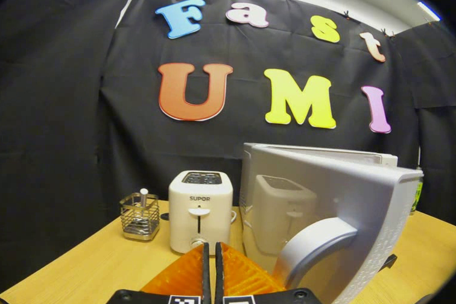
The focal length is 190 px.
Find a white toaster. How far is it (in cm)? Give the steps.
Location: (198, 188)
Endpoints: (169, 211), (232, 213)
Span in the image = √((232 − 169)² + (213 − 211)²) = 63 px
Actual span ≈ 11.2 cm
Depth = focal length × actual span / span in the image = 190 × 11.2 / 63 = 33.8 cm
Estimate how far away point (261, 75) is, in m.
0.74
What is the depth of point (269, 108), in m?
0.75
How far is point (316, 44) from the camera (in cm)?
73.0
